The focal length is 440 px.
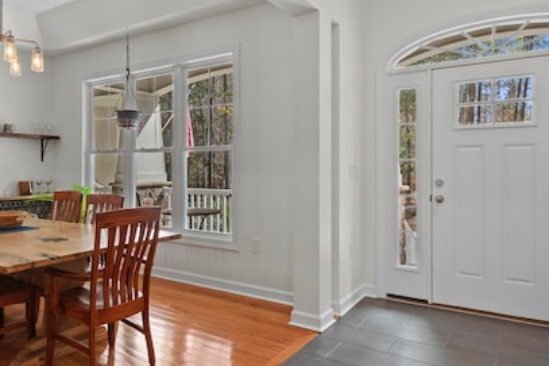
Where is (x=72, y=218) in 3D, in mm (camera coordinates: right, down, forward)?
(-1896, 327, 3924)

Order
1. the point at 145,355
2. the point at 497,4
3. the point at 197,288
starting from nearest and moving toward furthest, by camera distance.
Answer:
the point at 145,355
the point at 497,4
the point at 197,288

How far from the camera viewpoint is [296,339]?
10.5ft

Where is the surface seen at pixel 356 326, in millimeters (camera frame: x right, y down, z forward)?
(641, 1131, 3517)

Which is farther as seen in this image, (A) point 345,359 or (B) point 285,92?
(B) point 285,92

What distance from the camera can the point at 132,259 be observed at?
2.52 m

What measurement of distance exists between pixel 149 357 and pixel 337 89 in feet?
8.25

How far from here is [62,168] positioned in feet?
18.7

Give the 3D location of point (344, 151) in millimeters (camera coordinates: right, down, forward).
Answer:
(593, -268, 3820)

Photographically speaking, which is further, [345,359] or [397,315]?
[397,315]

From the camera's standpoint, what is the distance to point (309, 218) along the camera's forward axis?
348 cm

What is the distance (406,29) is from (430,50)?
0.29 m

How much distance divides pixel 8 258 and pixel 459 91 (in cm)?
364

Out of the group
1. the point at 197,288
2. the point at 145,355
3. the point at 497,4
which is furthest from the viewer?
the point at 197,288

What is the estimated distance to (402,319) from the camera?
3.67m

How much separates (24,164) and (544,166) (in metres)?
5.71

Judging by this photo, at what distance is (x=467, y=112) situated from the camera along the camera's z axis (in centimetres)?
388

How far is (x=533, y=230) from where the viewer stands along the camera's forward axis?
3.67 metres

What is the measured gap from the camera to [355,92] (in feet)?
13.5

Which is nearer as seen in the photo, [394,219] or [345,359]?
[345,359]

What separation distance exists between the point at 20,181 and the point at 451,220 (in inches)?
198

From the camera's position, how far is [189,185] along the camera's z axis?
4767 mm

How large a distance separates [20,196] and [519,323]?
5383 mm
